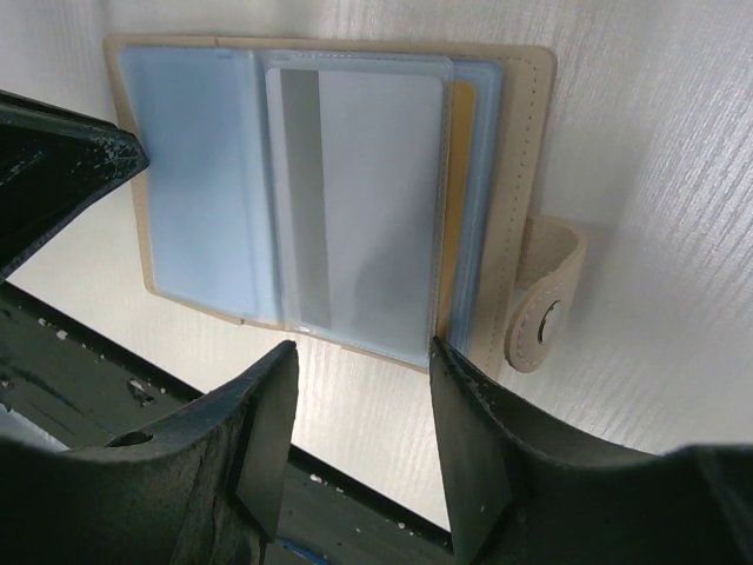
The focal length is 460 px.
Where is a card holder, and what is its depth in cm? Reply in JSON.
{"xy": [291, 212], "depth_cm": 15.8}
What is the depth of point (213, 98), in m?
0.154
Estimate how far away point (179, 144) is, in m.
0.169
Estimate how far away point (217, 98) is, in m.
0.154
